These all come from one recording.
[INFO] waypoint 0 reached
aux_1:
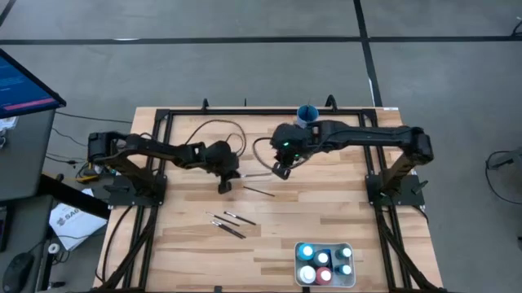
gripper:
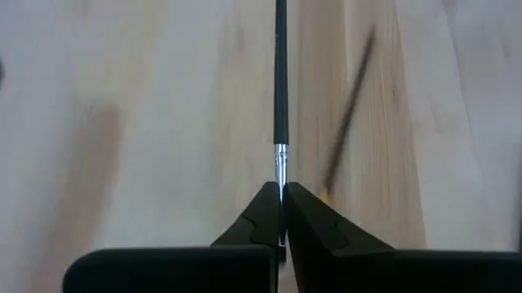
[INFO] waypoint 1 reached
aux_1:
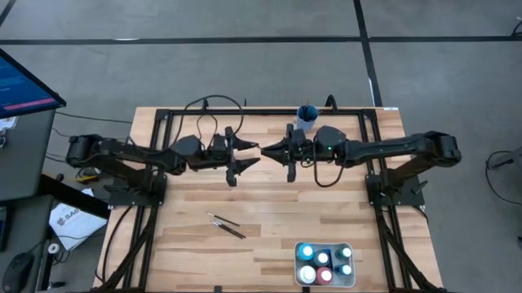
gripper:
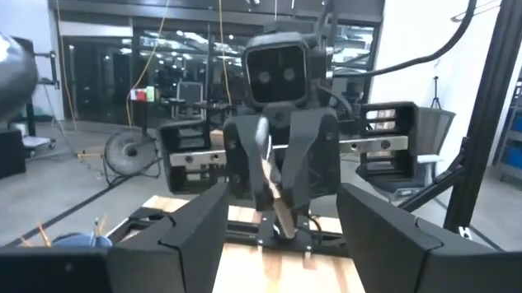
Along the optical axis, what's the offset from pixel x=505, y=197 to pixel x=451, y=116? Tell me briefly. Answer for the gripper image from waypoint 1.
That's about -127.8 centimeters.
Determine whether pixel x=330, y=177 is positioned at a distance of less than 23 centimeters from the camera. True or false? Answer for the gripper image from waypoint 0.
true
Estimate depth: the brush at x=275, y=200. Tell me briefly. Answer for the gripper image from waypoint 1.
It's roughly 13.0 centimeters from the lens.
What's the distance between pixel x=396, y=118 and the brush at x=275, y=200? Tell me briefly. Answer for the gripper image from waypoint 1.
Approximately 11.8 centimeters.
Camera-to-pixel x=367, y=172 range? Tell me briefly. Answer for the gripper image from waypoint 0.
15.4 centimeters from the camera.
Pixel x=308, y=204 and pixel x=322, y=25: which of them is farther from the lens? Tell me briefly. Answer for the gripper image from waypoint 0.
pixel x=322, y=25
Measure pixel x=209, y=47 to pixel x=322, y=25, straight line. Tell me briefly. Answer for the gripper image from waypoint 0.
Straight line: 8.1 centimeters.
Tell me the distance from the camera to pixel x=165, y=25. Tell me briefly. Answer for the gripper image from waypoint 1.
I'd estimate 445.6 centimeters.
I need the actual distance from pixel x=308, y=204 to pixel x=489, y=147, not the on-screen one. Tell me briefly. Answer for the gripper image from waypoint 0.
My estimate is 16.0 centimeters.
